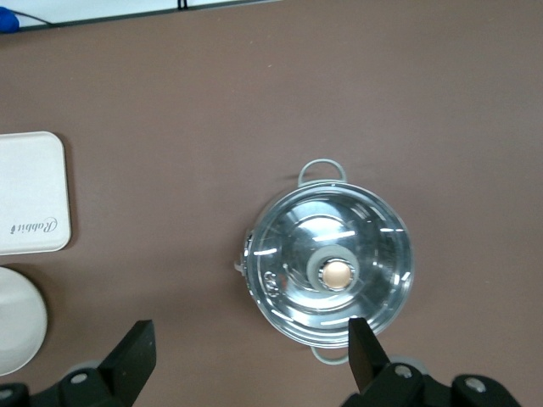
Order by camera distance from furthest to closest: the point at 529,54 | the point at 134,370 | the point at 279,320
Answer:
the point at 529,54 > the point at 279,320 > the point at 134,370

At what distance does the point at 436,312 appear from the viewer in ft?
1.995

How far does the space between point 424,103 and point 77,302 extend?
2.438 feet

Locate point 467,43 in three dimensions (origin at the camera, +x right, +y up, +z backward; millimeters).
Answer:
(354, 295, -595)

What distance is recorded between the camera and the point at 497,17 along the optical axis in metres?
0.593

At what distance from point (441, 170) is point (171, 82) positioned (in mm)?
521

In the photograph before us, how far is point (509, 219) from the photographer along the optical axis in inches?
23.75

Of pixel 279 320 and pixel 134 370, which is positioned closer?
pixel 134 370

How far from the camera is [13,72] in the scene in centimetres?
60.0

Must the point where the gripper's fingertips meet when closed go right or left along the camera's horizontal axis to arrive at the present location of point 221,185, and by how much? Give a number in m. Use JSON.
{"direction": "left", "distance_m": 0.086}

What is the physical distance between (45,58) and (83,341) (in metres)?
0.530

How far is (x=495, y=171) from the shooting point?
0.601 meters

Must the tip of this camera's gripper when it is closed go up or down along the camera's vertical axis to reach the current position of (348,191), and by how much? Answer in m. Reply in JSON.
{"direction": "up", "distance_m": 0.080}

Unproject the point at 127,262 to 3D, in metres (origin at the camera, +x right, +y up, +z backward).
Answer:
(-0.272, -0.107, -0.609)

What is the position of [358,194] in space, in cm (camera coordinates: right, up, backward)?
(12.5, 1.5, -48.6)

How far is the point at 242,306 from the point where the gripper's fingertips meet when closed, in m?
0.467

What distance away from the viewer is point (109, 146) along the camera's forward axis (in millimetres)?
603

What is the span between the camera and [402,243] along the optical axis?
1.606 feet

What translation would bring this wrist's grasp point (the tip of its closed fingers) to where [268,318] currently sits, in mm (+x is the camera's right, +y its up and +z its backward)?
(3, -106, -313)

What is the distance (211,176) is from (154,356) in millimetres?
475

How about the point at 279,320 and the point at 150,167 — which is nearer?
the point at 279,320

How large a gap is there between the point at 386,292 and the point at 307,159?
264 millimetres

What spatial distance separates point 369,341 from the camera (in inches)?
4.91

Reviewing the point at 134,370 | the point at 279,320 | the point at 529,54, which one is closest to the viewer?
the point at 134,370

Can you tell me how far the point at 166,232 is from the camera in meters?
0.607

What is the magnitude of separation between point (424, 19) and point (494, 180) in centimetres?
32.1
